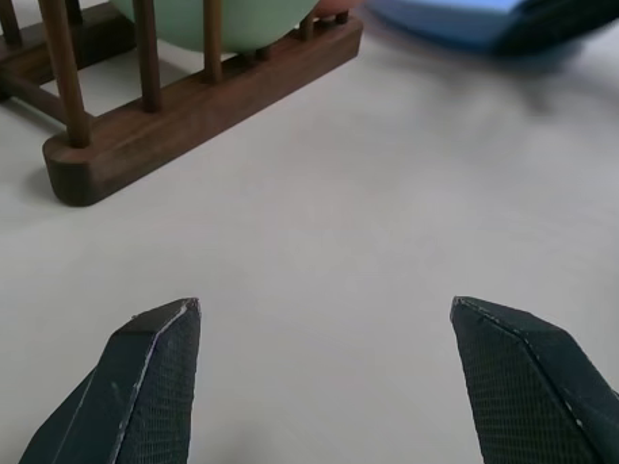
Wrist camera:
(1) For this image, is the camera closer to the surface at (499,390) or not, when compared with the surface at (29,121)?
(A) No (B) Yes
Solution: B
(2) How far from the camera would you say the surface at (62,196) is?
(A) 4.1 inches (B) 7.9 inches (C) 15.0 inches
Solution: B
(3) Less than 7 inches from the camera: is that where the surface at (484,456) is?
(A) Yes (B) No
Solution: A
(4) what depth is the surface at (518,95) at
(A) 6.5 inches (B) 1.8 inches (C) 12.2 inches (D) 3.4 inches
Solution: C
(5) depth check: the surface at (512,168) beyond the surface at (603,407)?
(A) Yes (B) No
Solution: A
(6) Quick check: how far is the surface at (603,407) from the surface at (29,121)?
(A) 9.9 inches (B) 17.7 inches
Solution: A
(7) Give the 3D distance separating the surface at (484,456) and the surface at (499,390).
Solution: 0.6 inches
